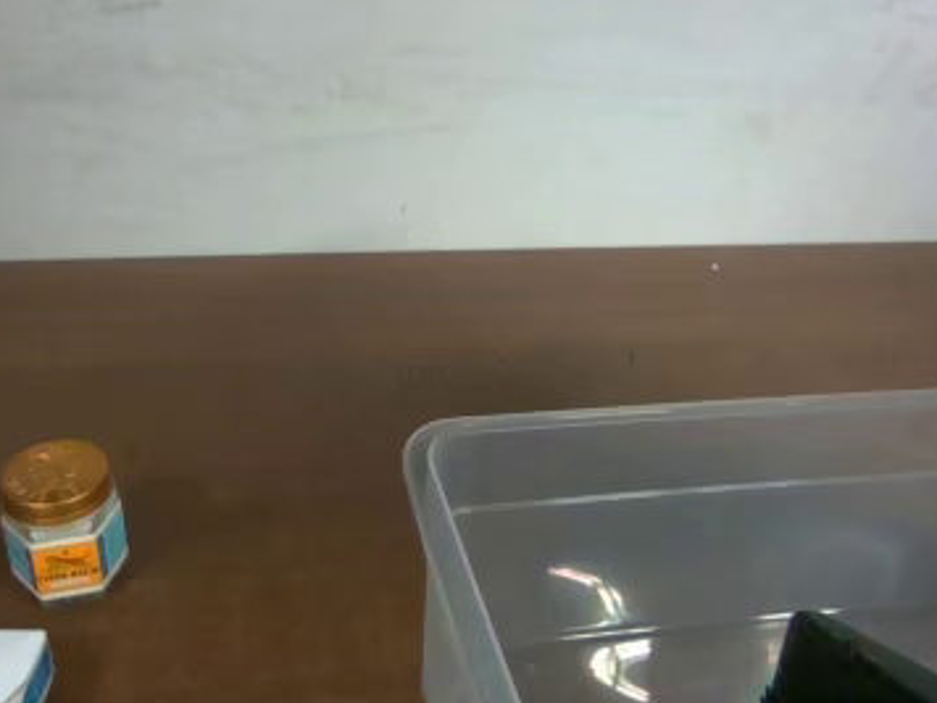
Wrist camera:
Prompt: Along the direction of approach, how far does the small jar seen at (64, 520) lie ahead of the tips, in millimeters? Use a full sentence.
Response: To be level with the small jar seen at (64, 520), the gripper must still advance 177 mm.

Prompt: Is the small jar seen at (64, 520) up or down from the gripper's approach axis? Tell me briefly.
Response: Move the gripper down.

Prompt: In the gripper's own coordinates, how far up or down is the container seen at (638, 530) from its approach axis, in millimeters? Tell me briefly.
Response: Move 111 mm down.

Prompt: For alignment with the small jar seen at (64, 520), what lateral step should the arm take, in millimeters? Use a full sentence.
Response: Taken left-right from the claw, the small jar seen at (64, 520) is located 109 mm left.

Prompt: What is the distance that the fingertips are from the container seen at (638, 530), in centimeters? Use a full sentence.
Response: The container seen at (638, 530) is located 22.3 cm from the end effector's fingertips.

